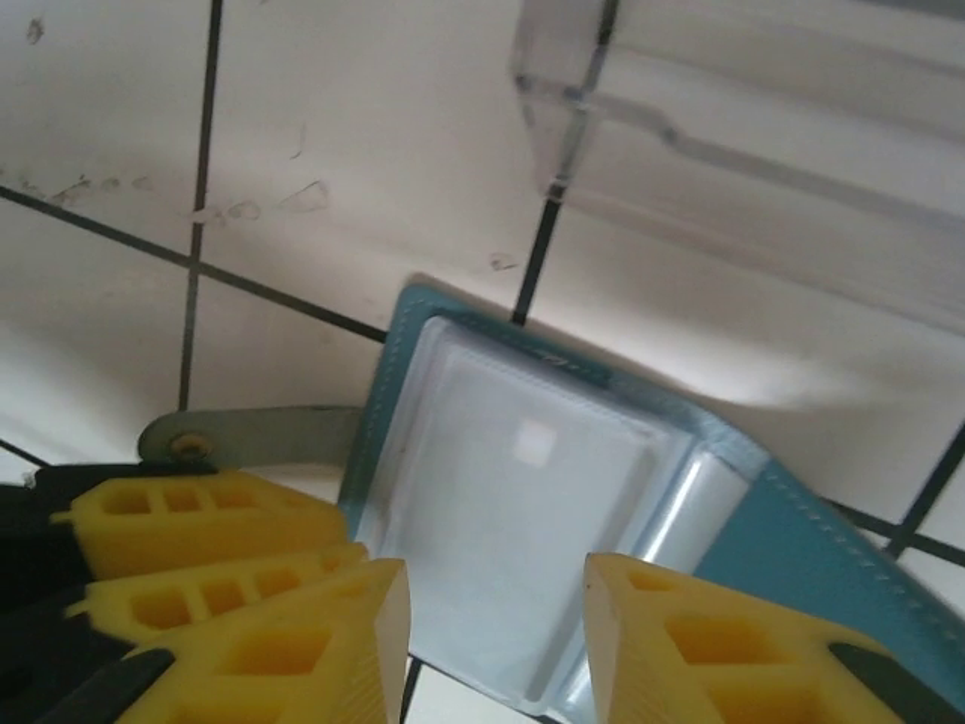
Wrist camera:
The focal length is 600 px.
### Is the card holder at pixel (x=784, y=560) left or right of the robot hand?
(A) right (B) left
(A)

### Lateral offset, tool tip to the top sleeve at pixel (x=513, y=515)?
right 6 millimeters

### Report the distance the top sleeve at pixel (x=513, y=515) lies ahead of the fingertips along the gripper's heading.
(A) 296 millimeters (B) 135 millimeters (C) 62 millimeters
(C)

